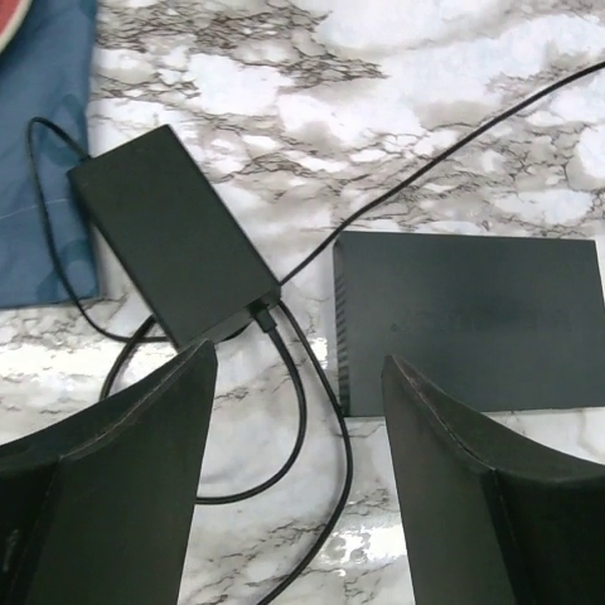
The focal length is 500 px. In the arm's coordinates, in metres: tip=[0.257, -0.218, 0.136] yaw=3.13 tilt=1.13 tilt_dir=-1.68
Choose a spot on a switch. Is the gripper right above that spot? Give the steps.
Switch: pixel (468, 322)
Where the gripper would land: (255, 398)
Offset right in the picture ≈ 0.112 m
Offset up in the picture ≈ 0.040 m
Picture right, in the arm's axes = (cos(yaw), sin(yaw)) = (cos(3.13), sin(3.13)) = (-1.000, 0.012)
Picture up, in the arm's axes = (-sin(yaw), cos(yaw)) = (-0.012, -1.000)
Move = offset right × picture right + offset up × picture up = 0.112 × (-1.000, 0.012) + 0.040 × (-0.012, -1.000) = (-0.112, -0.039) m
Goal = tip + move = (0.257, -0.218) + (-0.112, -0.039) = (0.145, -0.257) m
Distance to move = √((-0.112)² + (-0.039)²) = 0.119 m
Lined up (within 0.02 m)? 0.119 ≥ 0.02, so no
